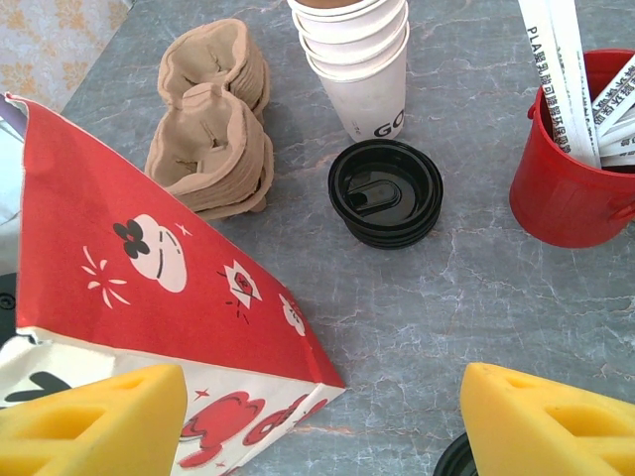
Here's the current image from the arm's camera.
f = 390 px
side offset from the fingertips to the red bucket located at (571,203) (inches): right: 7
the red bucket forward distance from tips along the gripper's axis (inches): 7
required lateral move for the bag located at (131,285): left
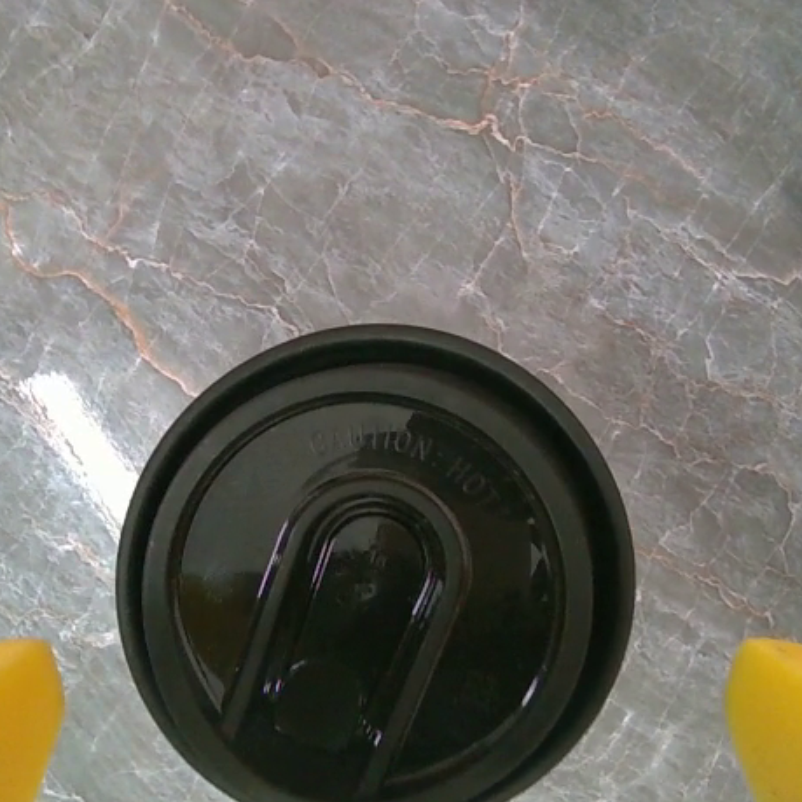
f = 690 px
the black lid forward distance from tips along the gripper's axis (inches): 1
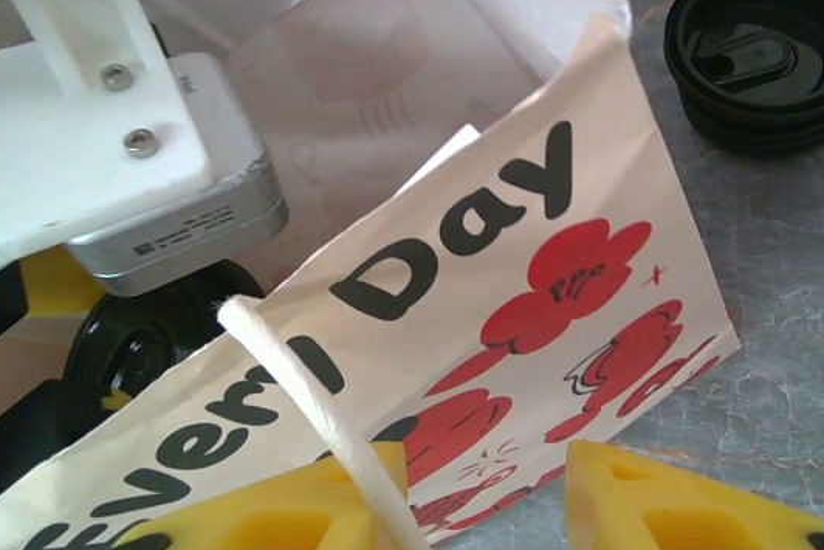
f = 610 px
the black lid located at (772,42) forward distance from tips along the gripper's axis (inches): 9
